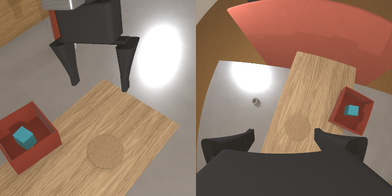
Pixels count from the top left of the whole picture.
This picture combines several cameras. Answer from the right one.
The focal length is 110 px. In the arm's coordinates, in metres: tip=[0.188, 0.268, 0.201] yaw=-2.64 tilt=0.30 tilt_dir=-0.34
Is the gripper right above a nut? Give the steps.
Nut: at (253, 101)
Where the gripper would land: (298, 125)
Error right in the image ≈ -0.179 m
Error up in the image ≈ 0.095 m
Image right, in the arm's axes = (cos(yaw), sin(yaw)) = (cos(-2.64), sin(-2.64)) = (-0.877, -0.481)
Image up, in the arm's axes = (-sin(yaw), cos(yaw)) = (0.481, -0.877)
Move = error right × image right + error up × image up = -0.179 × (-0.877, -0.481) + 0.095 × (0.481, -0.877) = (0.203, 0.003) m
Target = tip + move = (0.188, 0.268) + (0.203, 0.003) = (0.391, 0.271) m
Distance to move = √(0.203² + 0.003²) = 0.203 m
Lined up (within 0.02 m)? 0.203 ≥ 0.02, so no
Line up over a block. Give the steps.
Block: at (351, 110)
Where the gripper would land: (298, 125)
Error right in the image ≈ 0.183 m
Error up in the image ≈ 0.041 m
Image right, in the arm's axes = (cos(yaw), sin(yaw)) = (cos(-2.64), sin(-2.64)) = (-0.877, -0.481)
Image up, in the arm's axes = (-sin(yaw), cos(yaw)) = (0.481, -0.877)
Move = error right × image right + error up × image up = 0.183 × (-0.877, -0.481) + 0.041 × (0.481, -0.877) = (-0.141, -0.124) m
Target = tip + move = (0.188, 0.268) + (-0.141, -0.124) = (0.047, 0.144) m
Distance to move = √((-0.141)² + (-0.124)²) = 0.188 m
Lined up before the move (within 0.02 m)? 0.188 ≥ 0.02, so no
